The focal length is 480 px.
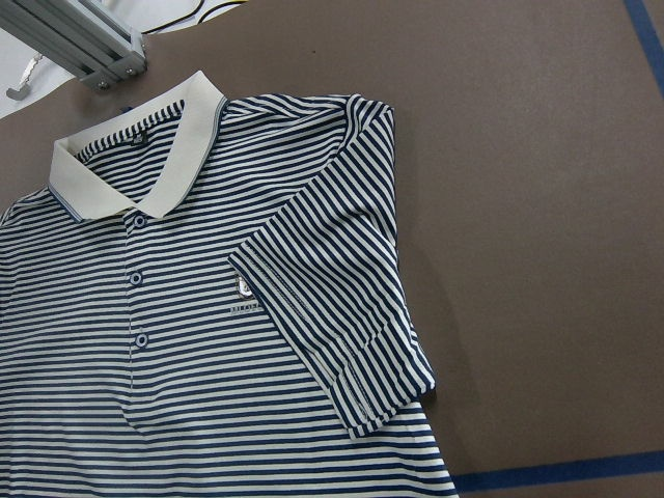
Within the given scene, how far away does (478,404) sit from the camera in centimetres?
28.5

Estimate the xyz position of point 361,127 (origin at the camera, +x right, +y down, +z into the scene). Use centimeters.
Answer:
(2.0, -8.7, 34.5)

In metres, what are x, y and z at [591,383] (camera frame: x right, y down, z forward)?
(0.144, 0.076, 0.267)

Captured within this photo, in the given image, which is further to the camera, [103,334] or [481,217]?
[103,334]

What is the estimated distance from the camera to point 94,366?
1.275 feet

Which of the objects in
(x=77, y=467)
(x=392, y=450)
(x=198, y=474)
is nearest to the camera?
(x=392, y=450)

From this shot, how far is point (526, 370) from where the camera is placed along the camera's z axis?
280 millimetres

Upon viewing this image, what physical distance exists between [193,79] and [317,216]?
17.9 cm

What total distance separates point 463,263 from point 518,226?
0.040 meters

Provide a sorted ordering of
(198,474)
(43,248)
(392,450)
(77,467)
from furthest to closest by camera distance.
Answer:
(43,248)
(77,467)
(198,474)
(392,450)

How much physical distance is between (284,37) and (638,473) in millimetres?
387

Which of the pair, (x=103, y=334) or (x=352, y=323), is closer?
(x=352, y=323)

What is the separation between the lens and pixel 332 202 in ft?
1.104

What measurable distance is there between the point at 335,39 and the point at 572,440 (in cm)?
32.5

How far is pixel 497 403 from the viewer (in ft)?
0.924

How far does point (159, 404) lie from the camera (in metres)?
0.356

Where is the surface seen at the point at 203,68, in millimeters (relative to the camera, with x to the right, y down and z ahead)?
(-115, -158, 425)

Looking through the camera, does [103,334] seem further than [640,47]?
Yes

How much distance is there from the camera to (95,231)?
1.384 feet

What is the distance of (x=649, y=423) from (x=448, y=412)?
10.5 cm

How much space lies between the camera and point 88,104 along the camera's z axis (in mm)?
466

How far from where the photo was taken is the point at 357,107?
346 millimetres
